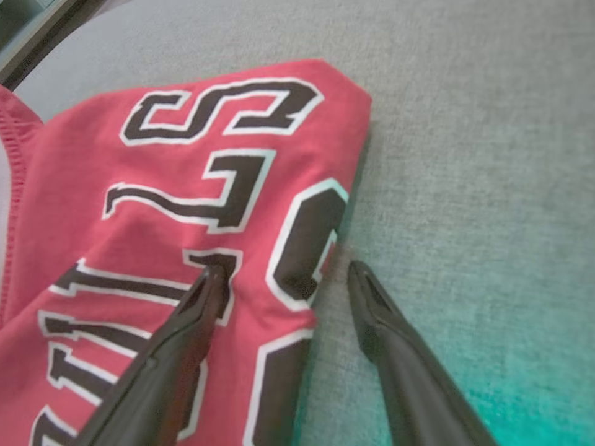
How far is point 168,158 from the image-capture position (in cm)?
10.4

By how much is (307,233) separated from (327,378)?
4.3cm

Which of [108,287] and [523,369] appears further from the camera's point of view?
[108,287]

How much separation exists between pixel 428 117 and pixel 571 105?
0.135 feet

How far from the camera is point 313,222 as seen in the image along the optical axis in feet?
0.296

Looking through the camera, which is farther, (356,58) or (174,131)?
(356,58)

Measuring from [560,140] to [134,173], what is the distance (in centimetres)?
13.8

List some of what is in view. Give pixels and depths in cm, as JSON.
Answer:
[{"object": "jersey", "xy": [131, 217], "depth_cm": 9.7}]

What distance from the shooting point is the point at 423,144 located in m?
0.110

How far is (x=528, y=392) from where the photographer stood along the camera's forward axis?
0.232 ft

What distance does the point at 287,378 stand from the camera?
0.077m

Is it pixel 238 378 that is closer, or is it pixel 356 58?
pixel 238 378

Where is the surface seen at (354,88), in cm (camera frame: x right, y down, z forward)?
(2.0, -4.7, 11.1)

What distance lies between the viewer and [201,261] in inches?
3.86

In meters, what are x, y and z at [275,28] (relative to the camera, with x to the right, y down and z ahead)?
(-0.013, -0.112, 0.184)

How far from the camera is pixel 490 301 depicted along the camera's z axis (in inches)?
3.22

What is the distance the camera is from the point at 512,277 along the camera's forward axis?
3.24 inches

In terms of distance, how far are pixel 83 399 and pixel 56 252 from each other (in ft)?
0.172
